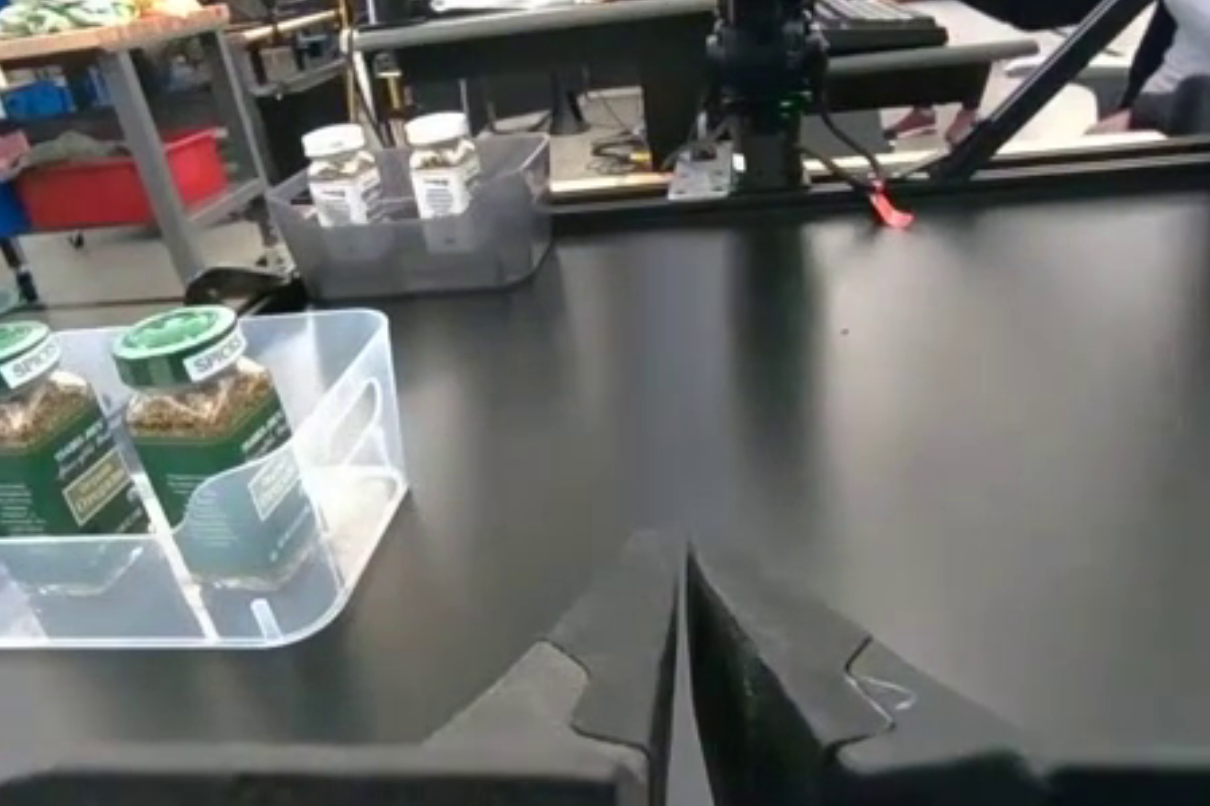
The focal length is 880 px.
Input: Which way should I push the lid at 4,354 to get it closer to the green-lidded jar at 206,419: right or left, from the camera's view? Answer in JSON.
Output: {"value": "right"}
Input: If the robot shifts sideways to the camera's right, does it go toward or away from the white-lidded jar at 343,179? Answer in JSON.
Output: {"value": "away from"}
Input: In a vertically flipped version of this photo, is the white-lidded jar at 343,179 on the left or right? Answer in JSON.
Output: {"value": "left"}
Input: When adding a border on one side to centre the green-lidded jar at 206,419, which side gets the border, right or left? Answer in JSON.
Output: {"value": "left"}
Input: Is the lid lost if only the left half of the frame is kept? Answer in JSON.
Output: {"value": "no"}
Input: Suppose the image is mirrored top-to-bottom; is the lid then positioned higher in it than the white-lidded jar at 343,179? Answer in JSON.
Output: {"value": "yes"}
